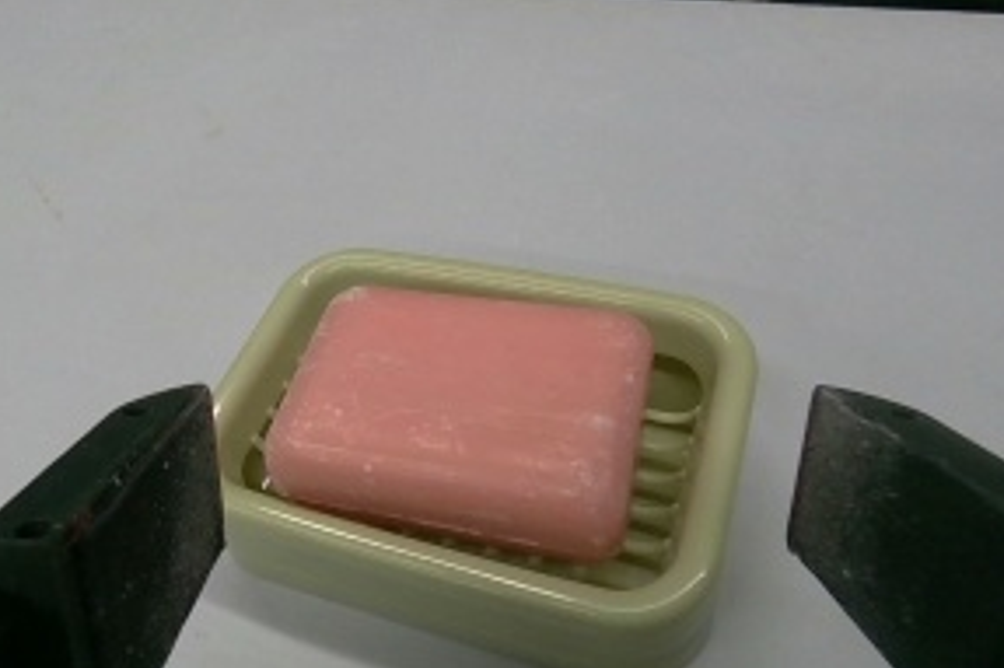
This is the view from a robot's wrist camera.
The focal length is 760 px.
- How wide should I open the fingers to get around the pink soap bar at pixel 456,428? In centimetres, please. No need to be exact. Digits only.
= 5
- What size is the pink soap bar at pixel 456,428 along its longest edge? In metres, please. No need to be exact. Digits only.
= 0.07
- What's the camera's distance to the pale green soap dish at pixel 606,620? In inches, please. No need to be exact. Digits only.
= 6
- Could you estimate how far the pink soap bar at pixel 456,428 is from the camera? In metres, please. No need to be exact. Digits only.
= 0.15
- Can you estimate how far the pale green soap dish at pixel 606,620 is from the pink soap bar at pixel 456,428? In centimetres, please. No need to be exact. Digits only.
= 5
